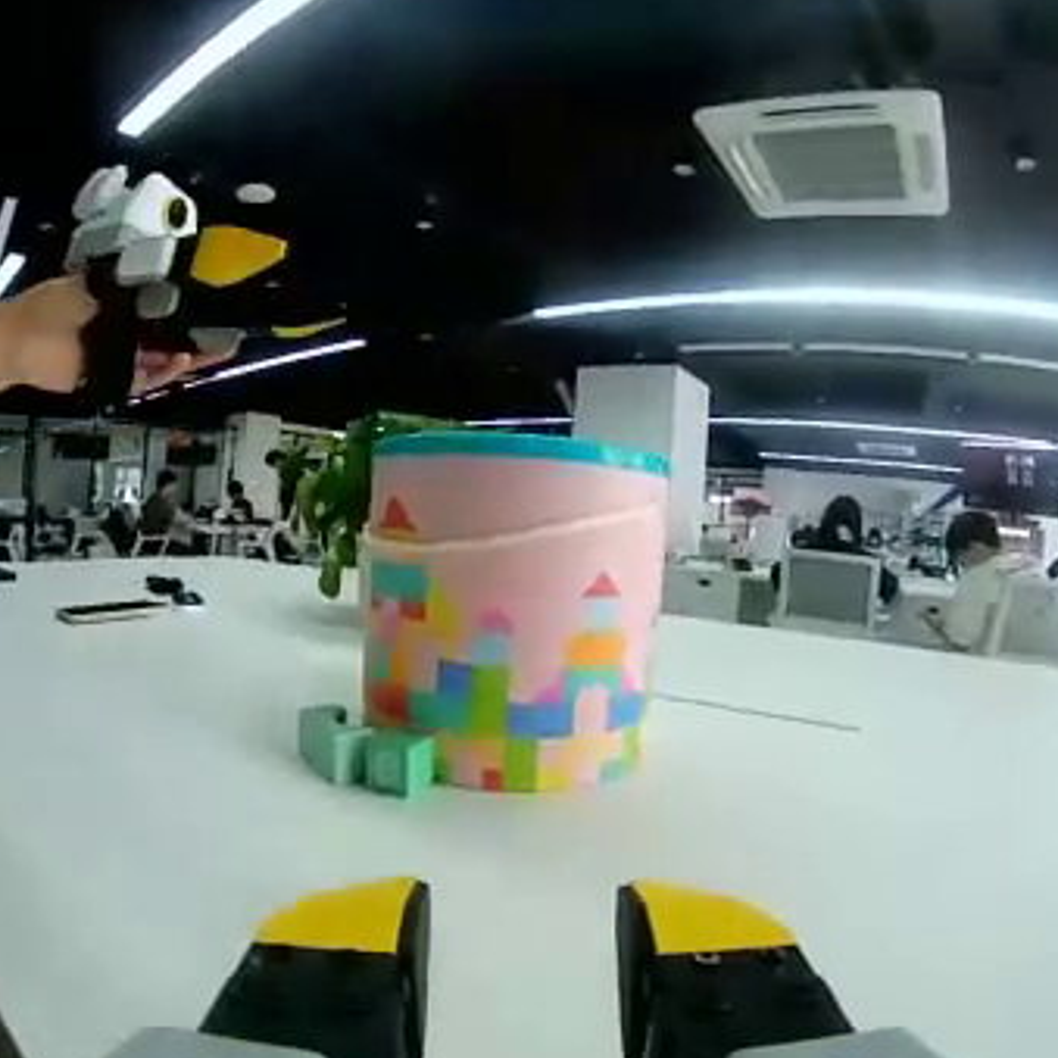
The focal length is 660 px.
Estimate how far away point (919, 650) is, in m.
0.935
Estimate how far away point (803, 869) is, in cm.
27.2
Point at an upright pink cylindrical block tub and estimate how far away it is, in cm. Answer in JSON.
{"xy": [513, 610], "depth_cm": 35.7}
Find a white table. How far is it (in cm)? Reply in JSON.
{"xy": [947, 828], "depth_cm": 29.9}
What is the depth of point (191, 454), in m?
5.571
